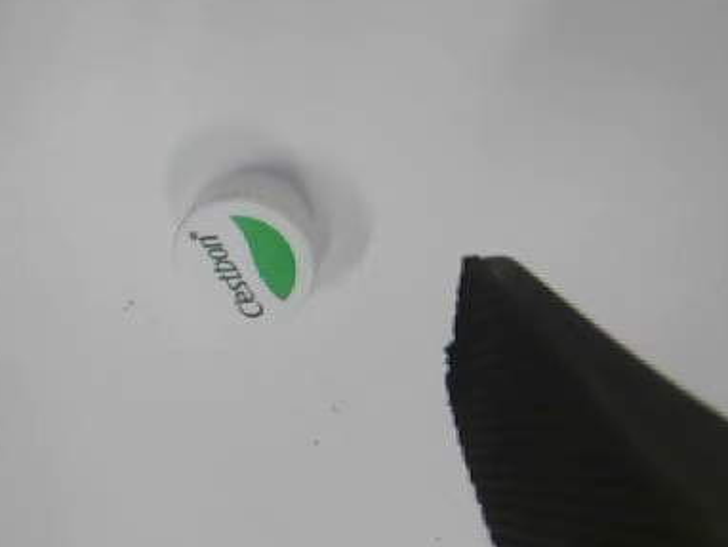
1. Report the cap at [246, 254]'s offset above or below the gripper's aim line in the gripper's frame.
You'd move 38 mm down.
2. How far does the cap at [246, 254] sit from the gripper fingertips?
Looks like 89 mm.
